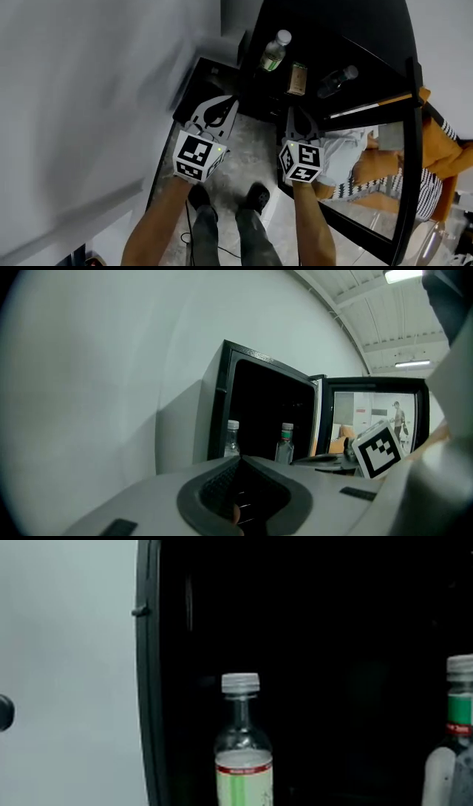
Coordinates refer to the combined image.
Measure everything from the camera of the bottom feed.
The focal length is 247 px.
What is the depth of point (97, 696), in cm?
51.5
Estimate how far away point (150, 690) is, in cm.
22.3
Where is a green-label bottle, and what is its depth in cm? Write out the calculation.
Location: (243, 749)
Edge pixels: (215, 742), (268, 742)
Size in pixels = 268 - 215 = 53 px
Actual size ≈ 5.4 cm
Distance from the camera = focal length · actual size / size in pixels = 247 · 5.4 / 53 = 25.2 cm
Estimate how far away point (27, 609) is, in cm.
37.8
